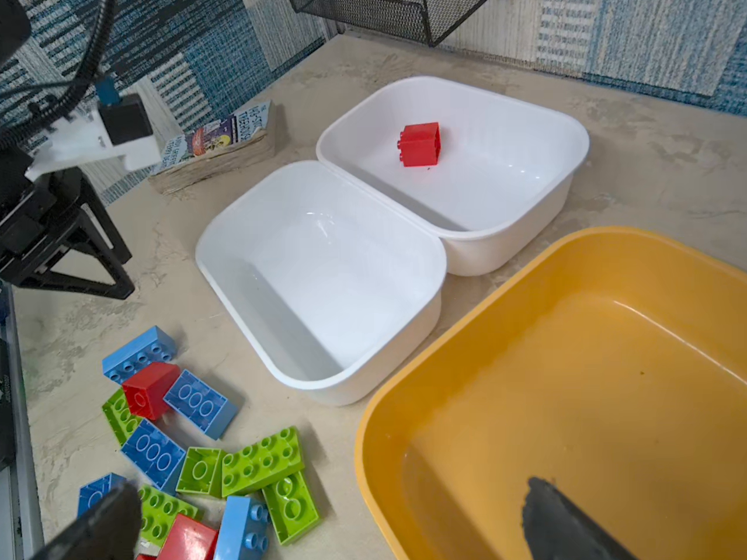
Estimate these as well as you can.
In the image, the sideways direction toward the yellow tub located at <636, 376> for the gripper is right.
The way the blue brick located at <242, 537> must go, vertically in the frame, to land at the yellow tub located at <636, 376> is up.
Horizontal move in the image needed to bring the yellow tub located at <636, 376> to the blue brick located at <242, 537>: left.
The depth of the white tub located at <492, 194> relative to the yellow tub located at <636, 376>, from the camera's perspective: farther.
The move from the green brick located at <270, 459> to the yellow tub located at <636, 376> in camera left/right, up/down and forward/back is 25 cm to the right, 6 cm up and 3 cm back.
